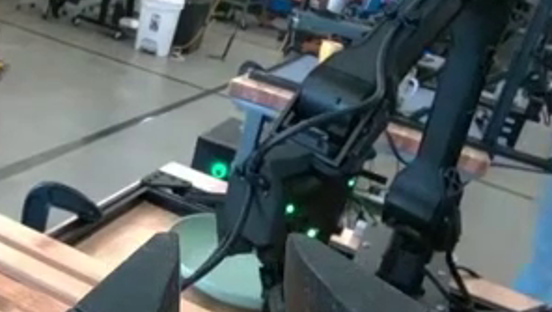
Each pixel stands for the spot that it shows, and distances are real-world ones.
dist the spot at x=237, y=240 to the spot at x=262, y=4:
207.1 inches.
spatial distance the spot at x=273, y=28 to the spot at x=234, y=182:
207.7 inches.
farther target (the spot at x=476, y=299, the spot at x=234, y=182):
The spot at x=476, y=299.
